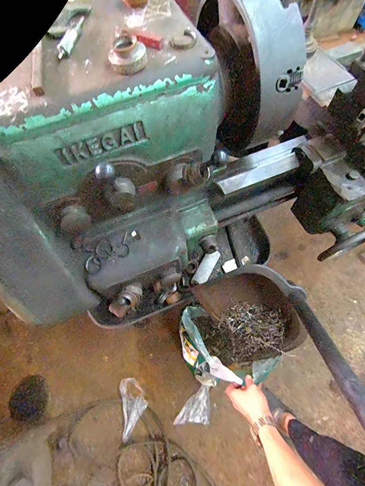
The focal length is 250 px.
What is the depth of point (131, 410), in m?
1.067
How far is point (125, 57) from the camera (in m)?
0.365
